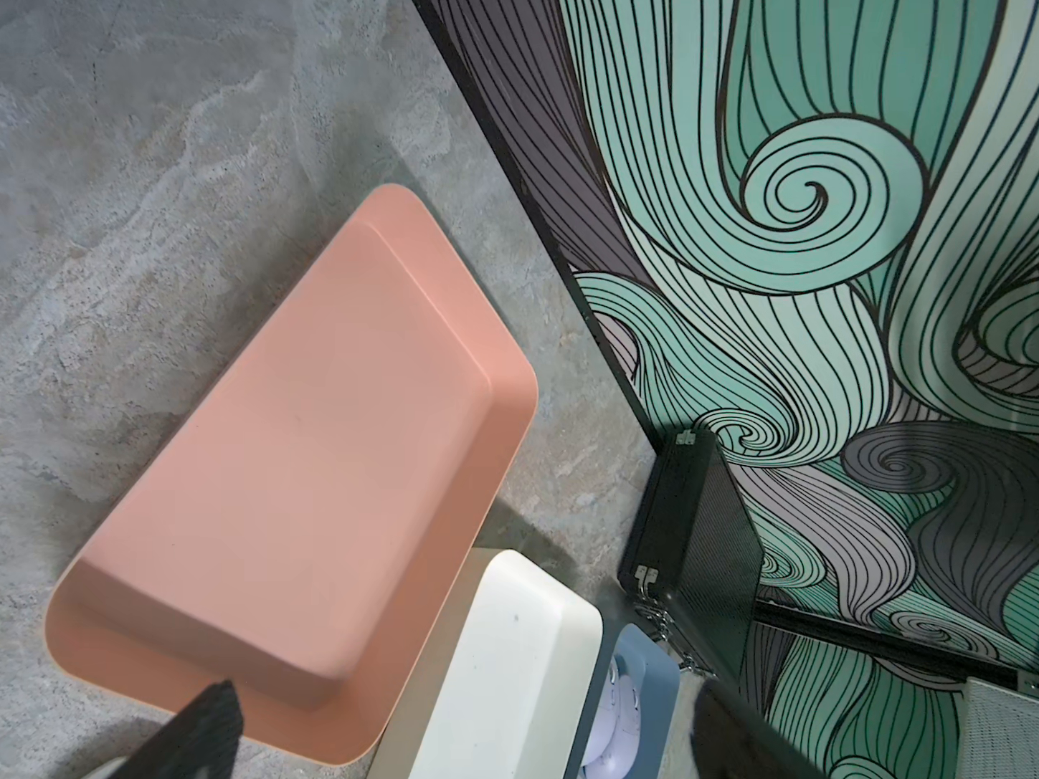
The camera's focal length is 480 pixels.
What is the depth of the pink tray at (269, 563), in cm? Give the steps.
Actual span ≈ 18.1 cm
Opposite edges: (201, 401), (445, 599)
Apparent span = √((445 - 201)² + (599 - 401)²) = 314 px
Depth = focal length · actual span / apparent span = 480 · 18.1 / 314 = 27.7 cm
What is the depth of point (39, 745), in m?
0.210
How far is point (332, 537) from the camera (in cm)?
29.8
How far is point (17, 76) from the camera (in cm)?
19.8
